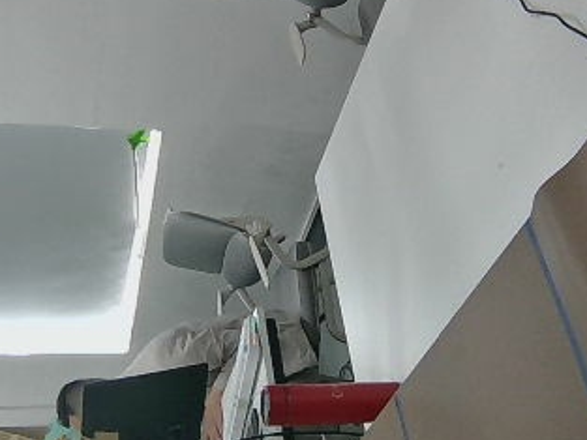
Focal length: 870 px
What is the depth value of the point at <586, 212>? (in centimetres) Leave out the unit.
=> 77.0
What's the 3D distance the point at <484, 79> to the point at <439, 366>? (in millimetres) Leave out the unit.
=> 391
